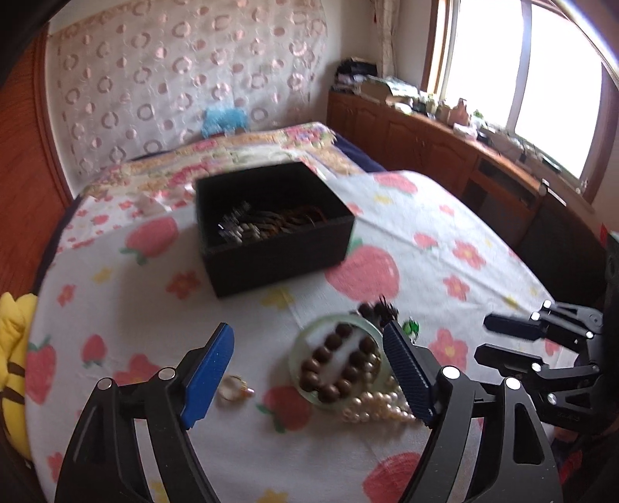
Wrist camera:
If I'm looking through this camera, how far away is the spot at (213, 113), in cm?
154.6 cm

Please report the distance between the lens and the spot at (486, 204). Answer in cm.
119.7 cm

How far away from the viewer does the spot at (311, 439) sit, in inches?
4.9 in

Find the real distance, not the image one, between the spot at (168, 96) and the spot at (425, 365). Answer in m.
2.081 m

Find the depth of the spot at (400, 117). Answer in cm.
129.2 cm

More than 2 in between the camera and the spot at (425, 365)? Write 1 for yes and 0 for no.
1

